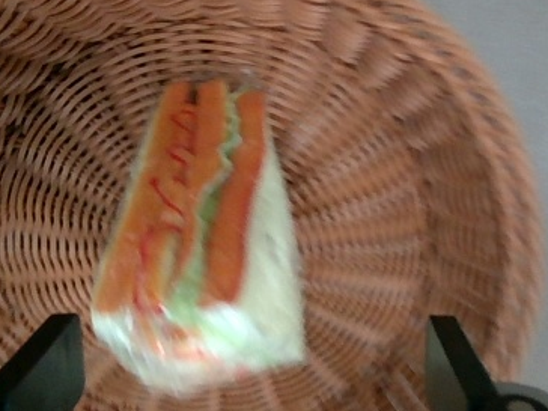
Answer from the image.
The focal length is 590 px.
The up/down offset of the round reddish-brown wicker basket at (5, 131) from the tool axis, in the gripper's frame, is 4 centimetres up.
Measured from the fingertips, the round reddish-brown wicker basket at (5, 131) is 18 centimetres away.
